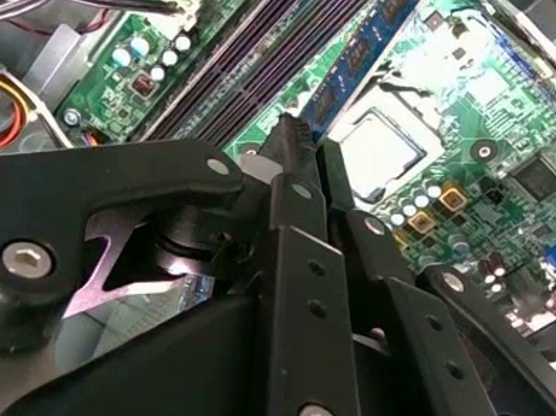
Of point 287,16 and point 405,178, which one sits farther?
point 405,178

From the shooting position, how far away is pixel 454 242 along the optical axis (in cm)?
28.6

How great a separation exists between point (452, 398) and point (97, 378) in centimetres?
4.8

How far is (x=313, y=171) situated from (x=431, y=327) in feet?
0.20

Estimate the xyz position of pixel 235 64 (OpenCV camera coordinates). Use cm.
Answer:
(-1.8, -6.1, 23.7)

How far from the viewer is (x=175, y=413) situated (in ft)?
0.23

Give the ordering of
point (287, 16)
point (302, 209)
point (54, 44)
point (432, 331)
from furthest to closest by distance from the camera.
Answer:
point (54, 44), point (287, 16), point (302, 209), point (432, 331)

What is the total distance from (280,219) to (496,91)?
0.562 ft

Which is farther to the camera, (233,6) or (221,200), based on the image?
(233,6)

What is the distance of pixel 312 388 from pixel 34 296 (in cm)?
3.7

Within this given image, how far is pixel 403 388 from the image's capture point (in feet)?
0.29

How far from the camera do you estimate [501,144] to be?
0.26 m

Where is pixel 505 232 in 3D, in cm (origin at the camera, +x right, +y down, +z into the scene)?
(11.2, 1.2, 28.3)

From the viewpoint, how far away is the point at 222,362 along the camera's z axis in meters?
0.08

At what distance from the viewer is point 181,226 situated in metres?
0.11

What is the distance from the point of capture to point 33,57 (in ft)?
0.85

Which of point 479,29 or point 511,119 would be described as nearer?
point 479,29

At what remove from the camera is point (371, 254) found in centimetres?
11.5

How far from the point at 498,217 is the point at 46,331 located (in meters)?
0.25

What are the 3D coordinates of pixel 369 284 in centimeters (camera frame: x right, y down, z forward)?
(1.7, 1.4, 10.8)

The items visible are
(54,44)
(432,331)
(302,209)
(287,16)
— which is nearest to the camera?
(432,331)

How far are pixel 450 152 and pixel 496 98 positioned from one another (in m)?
0.03

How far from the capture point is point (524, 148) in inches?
10.14
